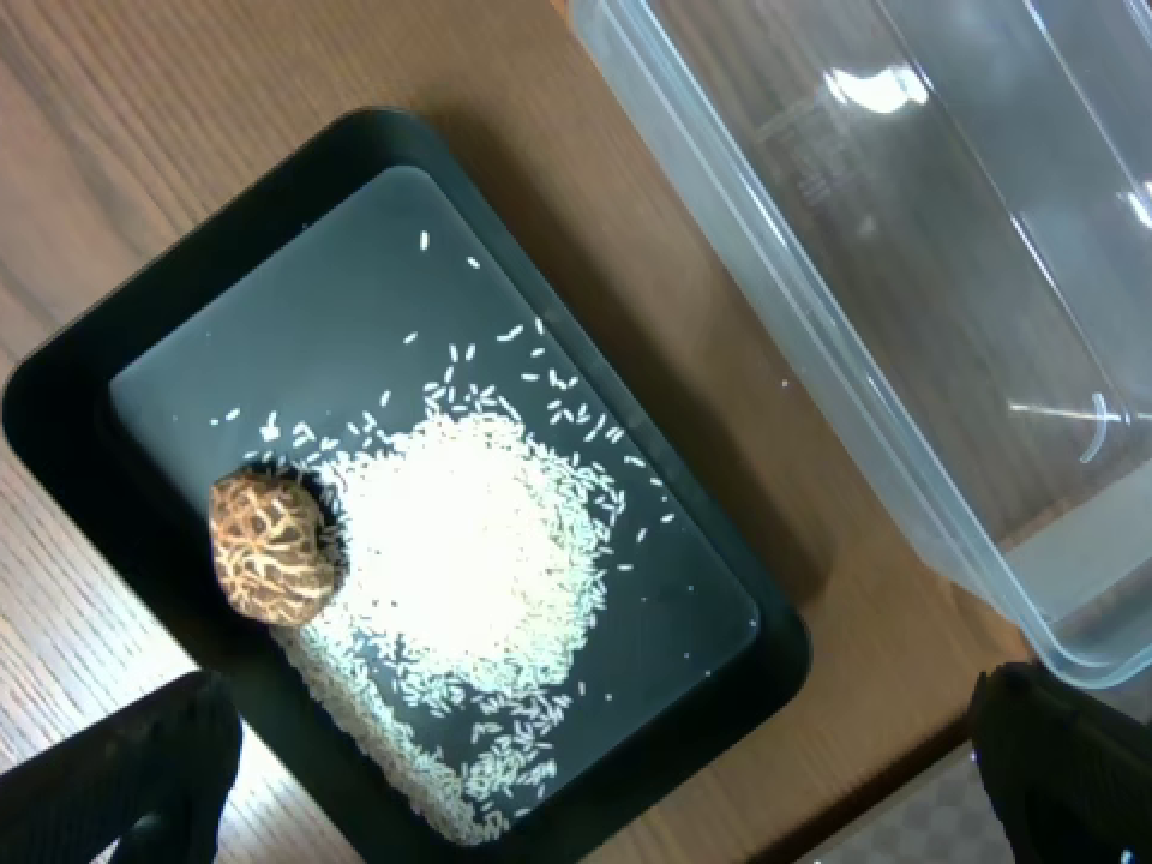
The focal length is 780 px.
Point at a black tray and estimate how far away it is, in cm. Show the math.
Pixel: (126, 394)
Edge pixels: (185, 240), (629, 819)
Span in pixels = sqrt((629 - 185)^2 + (819 - 240)^2) = 730 px
True span ≈ 28.5 cm
Depth = focal length * true span / span in pixels = 780 * 28.5 / 730 = 30.5 cm
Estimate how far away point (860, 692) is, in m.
0.343
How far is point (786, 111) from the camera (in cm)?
32.1
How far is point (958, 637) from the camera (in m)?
0.345
